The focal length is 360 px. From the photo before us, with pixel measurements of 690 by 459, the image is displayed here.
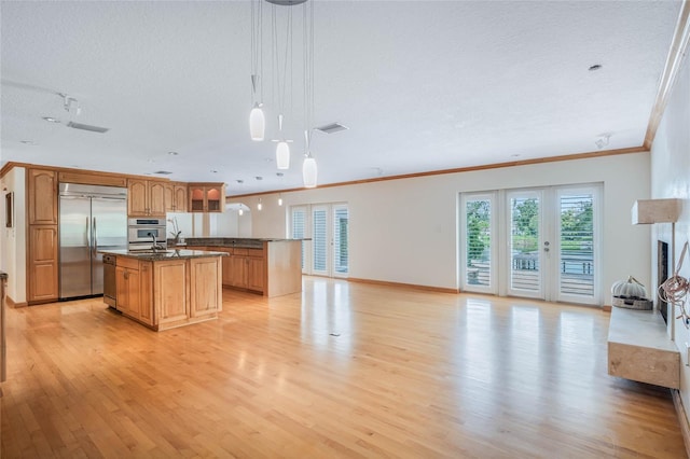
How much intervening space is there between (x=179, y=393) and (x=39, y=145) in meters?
4.23

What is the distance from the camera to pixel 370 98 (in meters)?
3.21

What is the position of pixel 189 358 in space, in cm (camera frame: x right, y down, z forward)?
(-154, 127, 354)

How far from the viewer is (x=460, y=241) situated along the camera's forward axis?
23.2 ft

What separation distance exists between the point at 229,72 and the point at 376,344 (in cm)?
299

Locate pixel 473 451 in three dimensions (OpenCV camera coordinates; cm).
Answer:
(73, 127, 204)

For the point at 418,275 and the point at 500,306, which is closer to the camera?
the point at 500,306

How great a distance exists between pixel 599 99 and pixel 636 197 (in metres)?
2.86

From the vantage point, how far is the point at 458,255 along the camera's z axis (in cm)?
701

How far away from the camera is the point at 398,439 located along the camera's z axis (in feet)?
7.11

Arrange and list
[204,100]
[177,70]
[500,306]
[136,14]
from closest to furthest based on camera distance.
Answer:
[136,14], [177,70], [204,100], [500,306]

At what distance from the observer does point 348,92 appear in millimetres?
3051

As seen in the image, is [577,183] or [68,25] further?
[577,183]

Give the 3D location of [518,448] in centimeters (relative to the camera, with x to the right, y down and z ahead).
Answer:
(100, 126, 206)

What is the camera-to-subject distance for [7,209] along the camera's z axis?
6453mm

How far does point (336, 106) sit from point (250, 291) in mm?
4741

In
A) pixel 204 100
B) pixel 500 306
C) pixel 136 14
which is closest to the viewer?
pixel 136 14

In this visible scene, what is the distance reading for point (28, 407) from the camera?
258 centimetres

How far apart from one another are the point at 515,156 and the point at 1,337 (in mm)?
6583

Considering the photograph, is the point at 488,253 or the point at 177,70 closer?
the point at 177,70

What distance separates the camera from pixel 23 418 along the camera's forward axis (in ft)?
7.99

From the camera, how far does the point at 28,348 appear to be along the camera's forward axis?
3.83 meters

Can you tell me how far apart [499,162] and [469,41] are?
4.48m
